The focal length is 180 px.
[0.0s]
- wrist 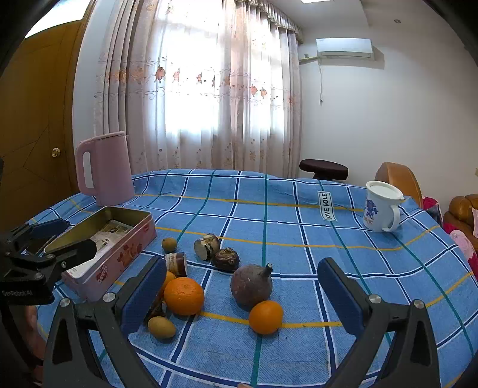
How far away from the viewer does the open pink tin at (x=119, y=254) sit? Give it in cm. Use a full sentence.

The open pink tin at (x=119, y=254) sits 23.1 centimetres from the camera.

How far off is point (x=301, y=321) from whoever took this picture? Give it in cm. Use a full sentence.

Seen from the camera, point (x=301, y=321) lies at a depth of 17.0 centimetres.

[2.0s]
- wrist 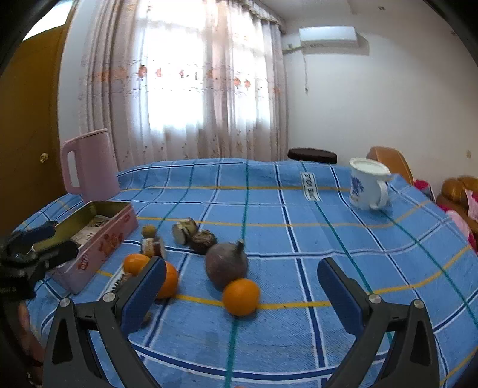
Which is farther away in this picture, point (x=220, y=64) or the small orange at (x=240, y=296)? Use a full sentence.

Between point (x=220, y=64) and the small orange at (x=240, y=296), the object deeper in the scene is point (x=220, y=64).

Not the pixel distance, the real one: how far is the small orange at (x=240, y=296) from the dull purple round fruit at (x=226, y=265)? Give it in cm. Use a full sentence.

The real-world distance between the small orange at (x=240, y=296) and the dull purple round fruit at (x=226, y=265) is approximately 3.8 centimetres.

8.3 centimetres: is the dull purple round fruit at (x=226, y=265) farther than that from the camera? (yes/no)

Yes

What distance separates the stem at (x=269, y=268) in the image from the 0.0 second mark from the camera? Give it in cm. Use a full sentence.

The distance between the lens and the stem at (x=269, y=268) in the image from the 0.0 second mark is 18.6 centimetres.

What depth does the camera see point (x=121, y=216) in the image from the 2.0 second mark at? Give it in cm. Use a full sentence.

Along the camera's viewing axis, point (x=121, y=216) in the image from the 2.0 second mark is 27.5 centimetres out.

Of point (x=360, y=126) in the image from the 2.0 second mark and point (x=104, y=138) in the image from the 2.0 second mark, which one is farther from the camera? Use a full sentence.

Between point (x=104, y=138) in the image from the 2.0 second mark and point (x=360, y=126) in the image from the 2.0 second mark, the more distant from the lens is point (x=360, y=126) in the image from the 2.0 second mark.

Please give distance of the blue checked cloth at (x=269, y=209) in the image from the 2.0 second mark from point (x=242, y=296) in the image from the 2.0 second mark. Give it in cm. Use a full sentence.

distance from the blue checked cloth at (x=269, y=209) in the image from the 2.0 second mark to point (x=242, y=296) in the image from the 2.0 second mark is roughly 23.2 centimetres

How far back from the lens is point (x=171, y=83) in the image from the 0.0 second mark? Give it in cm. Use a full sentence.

Relative to the camera, point (x=171, y=83) in the image from the 0.0 second mark sits at a depth of 100.7 centimetres.

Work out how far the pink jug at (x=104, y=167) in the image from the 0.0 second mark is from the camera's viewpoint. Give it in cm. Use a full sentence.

From where the picture was taken, the pink jug at (x=104, y=167) in the image from the 0.0 second mark is about 41.5 centimetres away.

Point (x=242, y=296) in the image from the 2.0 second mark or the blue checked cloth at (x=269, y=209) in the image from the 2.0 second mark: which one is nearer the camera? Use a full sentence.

Depth-wise, of point (x=242, y=296) in the image from the 2.0 second mark and the blue checked cloth at (x=269, y=209) in the image from the 2.0 second mark, the nearer is point (x=242, y=296) in the image from the 2.0 second mark.

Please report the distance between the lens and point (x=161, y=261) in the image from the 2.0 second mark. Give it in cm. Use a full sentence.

In camera coordinates, point (x=161, y=261) in the image from the 2.0 second mark has a depth of 10.1 centimetres.

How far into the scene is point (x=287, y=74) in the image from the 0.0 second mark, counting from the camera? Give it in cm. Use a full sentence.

Point (x=287, y=74) in the image from the 0.0 second mark appears at a camera distance of 184.6 centimetres.

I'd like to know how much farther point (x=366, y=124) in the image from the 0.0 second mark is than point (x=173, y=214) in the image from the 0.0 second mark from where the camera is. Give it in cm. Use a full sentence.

The offset in depth of point (x=366, y=124) in the image from the 0.0 second mark relative to point (x=173, y=214) in the image from the 0.0 second mark is 137.1 centimetres.

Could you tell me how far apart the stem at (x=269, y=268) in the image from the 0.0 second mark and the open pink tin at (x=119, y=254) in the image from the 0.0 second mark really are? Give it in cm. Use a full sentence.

Measured in 3D, the distance from the stem at (x=269, y=268) in the image from the 0.0 second mark to the open pink tin at (x=119, y=254) in the image from the 0.0 second mark is 22.2 centimetres.

